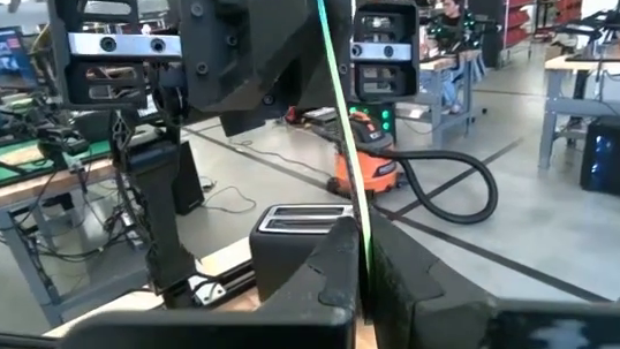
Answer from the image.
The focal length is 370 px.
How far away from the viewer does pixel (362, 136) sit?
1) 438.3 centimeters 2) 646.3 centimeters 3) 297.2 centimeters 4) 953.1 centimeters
3
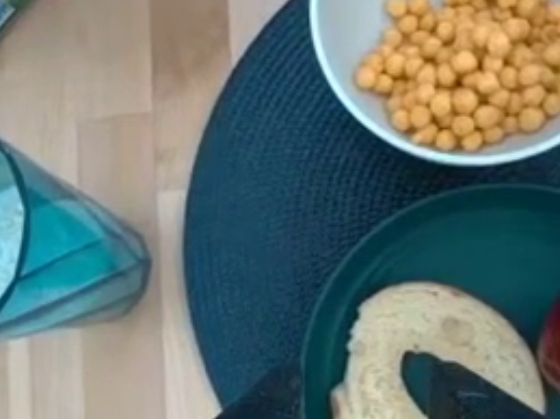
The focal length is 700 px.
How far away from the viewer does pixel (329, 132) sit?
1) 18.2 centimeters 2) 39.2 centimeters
2
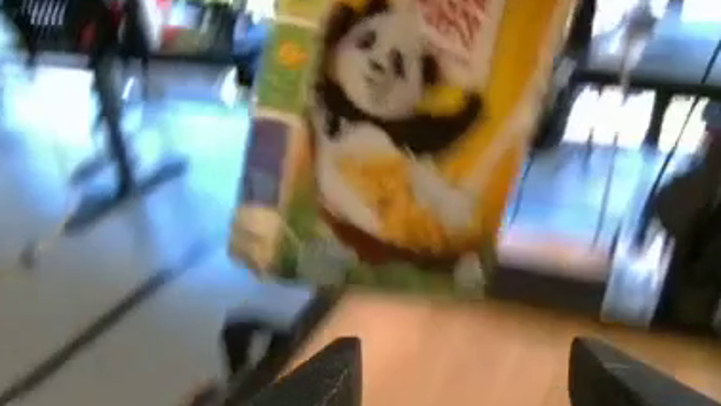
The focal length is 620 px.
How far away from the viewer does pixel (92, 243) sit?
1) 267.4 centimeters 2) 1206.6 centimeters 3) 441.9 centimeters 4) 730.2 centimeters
1
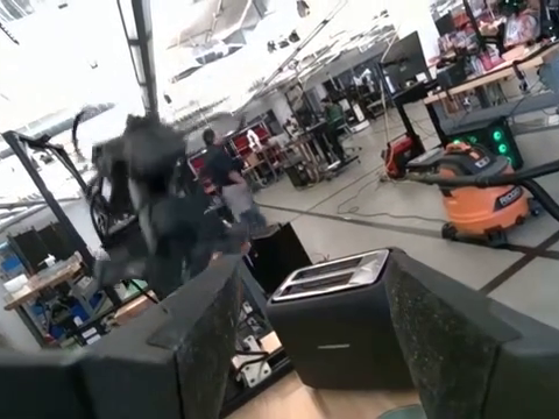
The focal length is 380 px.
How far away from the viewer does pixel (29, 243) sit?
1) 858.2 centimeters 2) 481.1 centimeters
2
